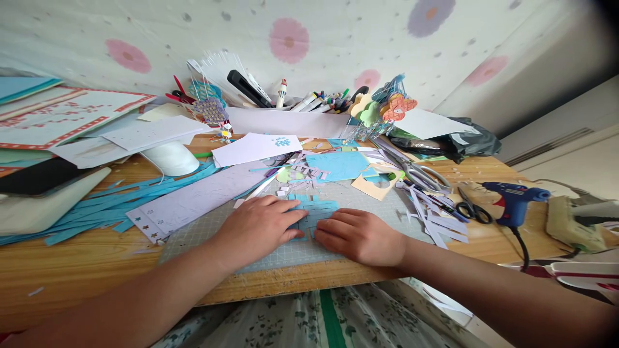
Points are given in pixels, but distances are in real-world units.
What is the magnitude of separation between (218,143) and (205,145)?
3.3 cm

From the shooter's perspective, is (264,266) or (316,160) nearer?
(264,266)

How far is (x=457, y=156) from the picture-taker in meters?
0.40

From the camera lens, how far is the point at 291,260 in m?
0.21

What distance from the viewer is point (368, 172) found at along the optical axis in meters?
0.36

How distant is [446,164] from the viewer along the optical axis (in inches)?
17.63

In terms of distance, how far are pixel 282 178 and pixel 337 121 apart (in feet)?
0.86

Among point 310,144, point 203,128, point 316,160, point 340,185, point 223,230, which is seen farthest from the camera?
point 310,144

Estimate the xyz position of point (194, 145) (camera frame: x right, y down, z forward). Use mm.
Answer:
(-296, -91, 389)

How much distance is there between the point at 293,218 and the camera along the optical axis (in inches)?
8.37

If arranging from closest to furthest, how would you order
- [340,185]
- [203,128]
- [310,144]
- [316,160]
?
1. [203,128]
2. [340,185]
3. [316,160]
4. [310,144]

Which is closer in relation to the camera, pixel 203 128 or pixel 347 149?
pixel 203 128

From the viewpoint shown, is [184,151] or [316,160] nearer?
[184,151]

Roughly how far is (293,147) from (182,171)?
238 mm

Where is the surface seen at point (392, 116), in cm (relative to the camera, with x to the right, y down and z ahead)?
(19.1, -17.1, 34.8)

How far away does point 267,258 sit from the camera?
0.21 m

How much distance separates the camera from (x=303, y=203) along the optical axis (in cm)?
28.2

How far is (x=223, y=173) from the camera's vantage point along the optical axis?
300 millimetres

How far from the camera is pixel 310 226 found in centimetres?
25.2

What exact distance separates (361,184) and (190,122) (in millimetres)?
361

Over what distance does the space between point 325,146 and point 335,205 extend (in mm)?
239

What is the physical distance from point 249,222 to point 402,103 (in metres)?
0.41

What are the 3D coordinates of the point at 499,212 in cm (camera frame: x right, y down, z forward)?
(41.6, 11.7, 33.2)
